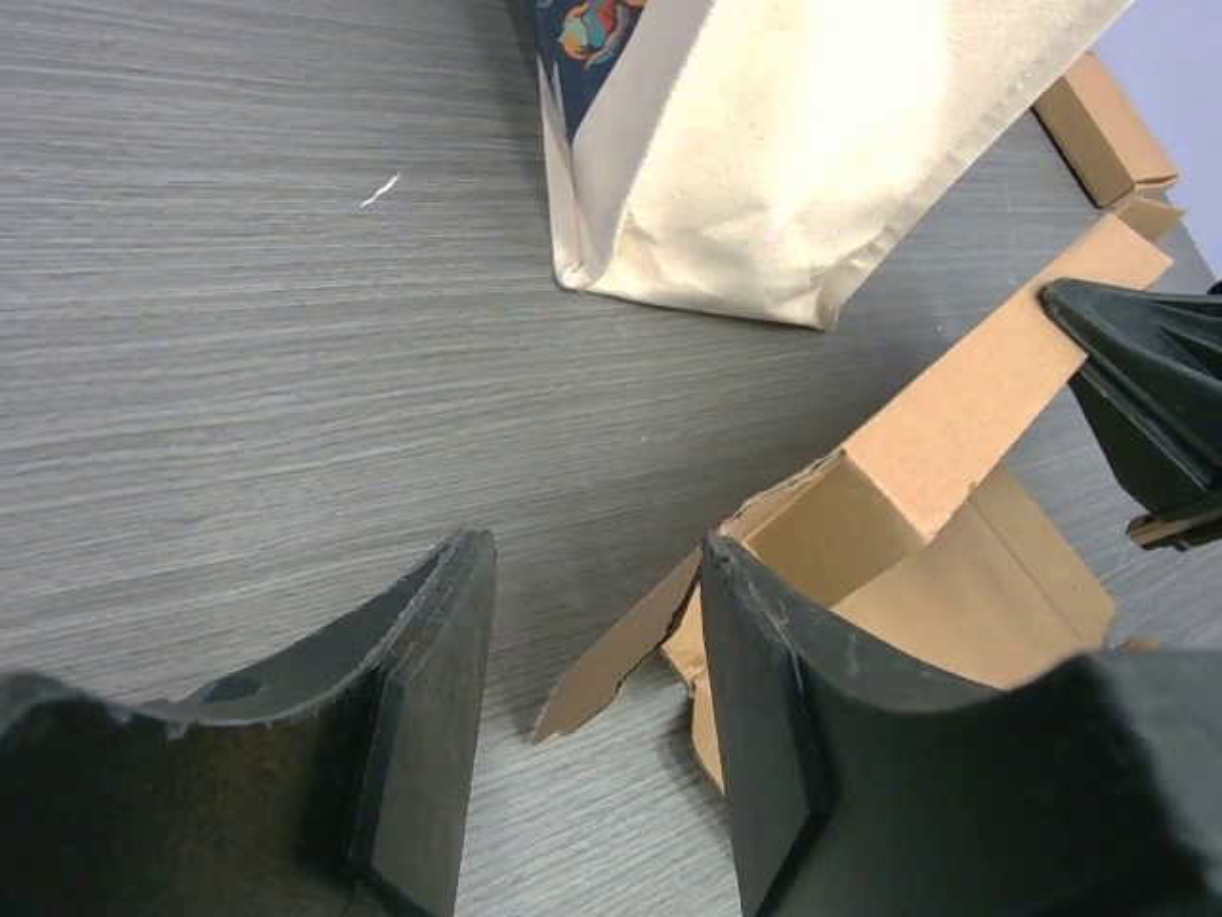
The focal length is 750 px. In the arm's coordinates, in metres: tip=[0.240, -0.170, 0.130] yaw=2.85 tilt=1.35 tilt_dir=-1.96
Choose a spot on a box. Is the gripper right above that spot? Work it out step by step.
Box: at (909, 530)
Where the gripper would land: (454, 662)
Offset right in the image ≈ 0.073 m
Offset up in the image ≈ 0.012 m
Image right, in the arm's axes = (cos(yaw), sin(yaw)) = (cos(2.85), sin(2.85)) = (-0.958, 0.287)
Image up, in the arm's axes = (-sin(yaw), cos(yaw)) = (-0.287, -0.958)
Move = offset right × image right + offset up × image up = 0.073 × (-0.958, 0.287) + 0.012 × (-0.287, -0.958) = (-0.073, 0.009) m
Target = tip + move = (0.240, -0.170) + (-0.073, 0.009) = (0.167, -0.161) m
Distance to move = √((-0.073)² + 0.009²) = 0.074 m
Lined up (within 0.02 m)? 0.074 ≥ 0.02, so no
